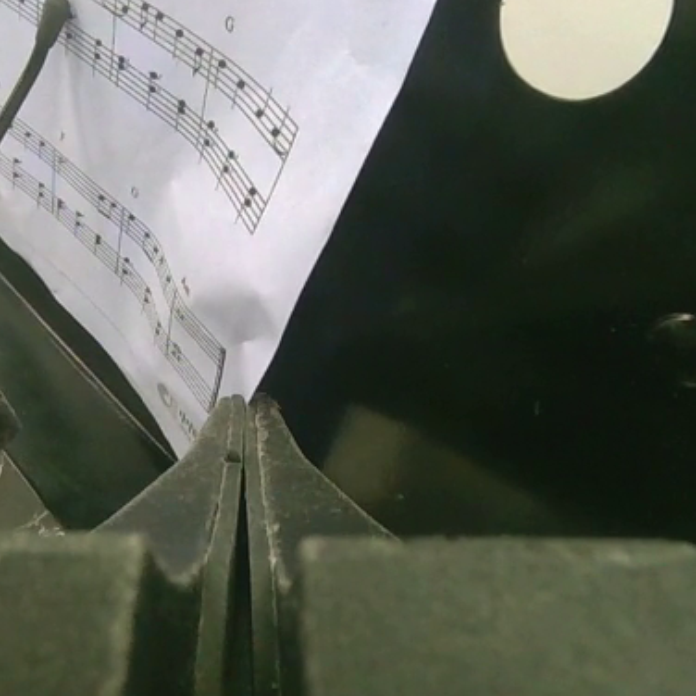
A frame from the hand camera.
Input: how much left or right till im lined up with the paper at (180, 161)
Output: Left 1.4 cm
Input: Along the viewing direction, how far away is the paper?
Output: 15.4 cm
